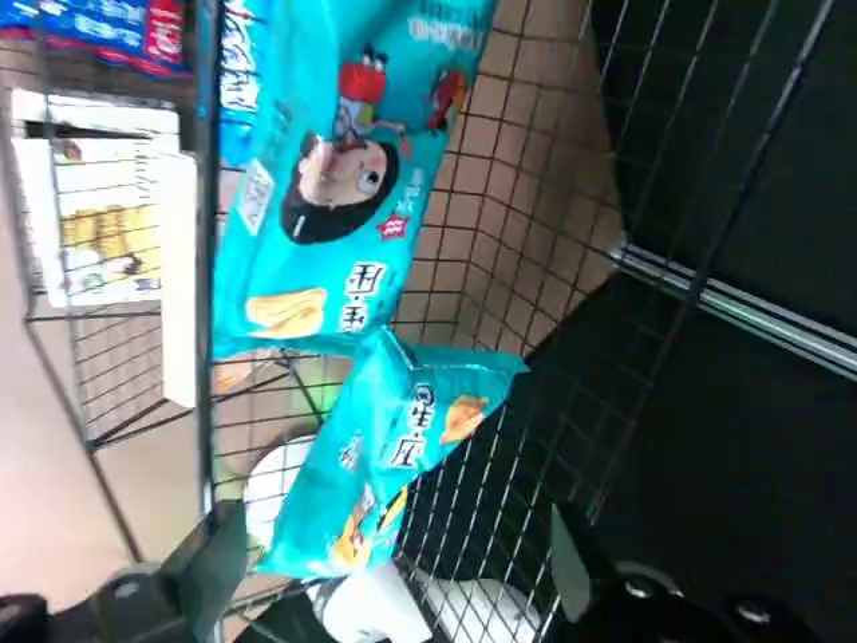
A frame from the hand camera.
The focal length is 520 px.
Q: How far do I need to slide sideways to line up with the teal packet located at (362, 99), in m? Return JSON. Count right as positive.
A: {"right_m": -0.015}
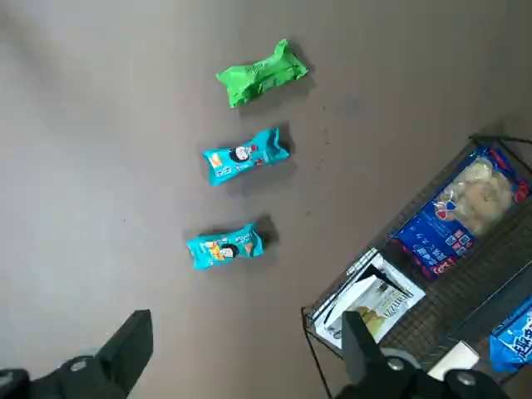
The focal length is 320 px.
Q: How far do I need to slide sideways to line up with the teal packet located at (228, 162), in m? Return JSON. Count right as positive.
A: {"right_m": -0.052}
